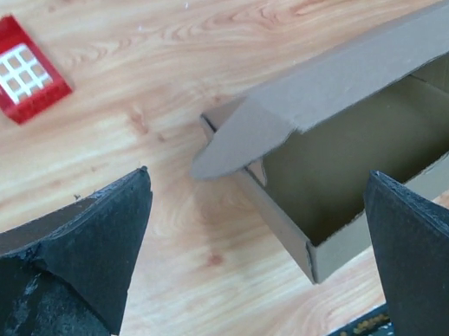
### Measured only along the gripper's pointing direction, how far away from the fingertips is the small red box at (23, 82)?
Still 21.3 cm.

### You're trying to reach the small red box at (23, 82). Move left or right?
Left, judging by the image.

